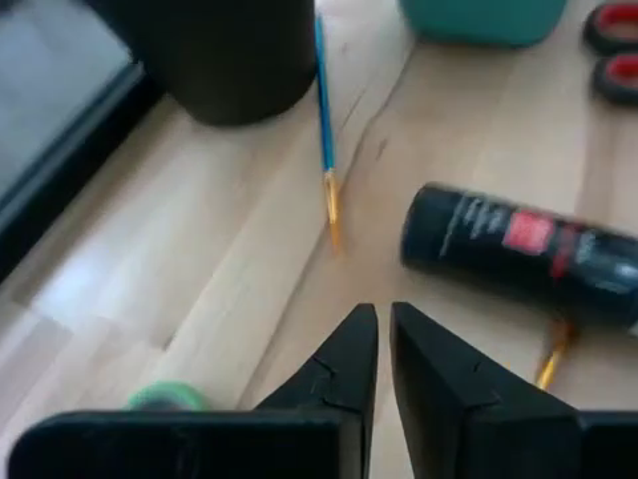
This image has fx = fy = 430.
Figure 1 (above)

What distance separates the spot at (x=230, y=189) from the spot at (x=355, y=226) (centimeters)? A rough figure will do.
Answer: Measured in 3D, the distance from the spot at (x=230, y=189) to the spot at (x=355, y=226) is 7 cm.
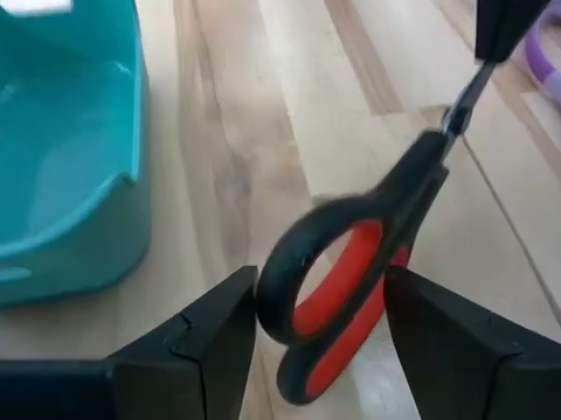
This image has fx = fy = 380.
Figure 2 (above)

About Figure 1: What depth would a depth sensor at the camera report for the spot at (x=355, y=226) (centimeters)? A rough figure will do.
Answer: The camera sees the spot at (x=355, y=226) at a depth of 19 cm.
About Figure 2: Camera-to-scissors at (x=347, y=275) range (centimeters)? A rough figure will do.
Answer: The z-distance from the camera to the scissors at (x=347, y=275) is 11 cm.
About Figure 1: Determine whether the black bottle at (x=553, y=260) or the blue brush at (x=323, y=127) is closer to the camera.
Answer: Between the black bottle at (x=553, y=260) and the blue brush at (x=323, y=127), the lens is nearest to the black bottle.
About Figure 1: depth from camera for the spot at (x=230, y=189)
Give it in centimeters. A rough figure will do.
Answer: The z-distance from the camera to the spot at (x=230, y=189) is 21 cm.
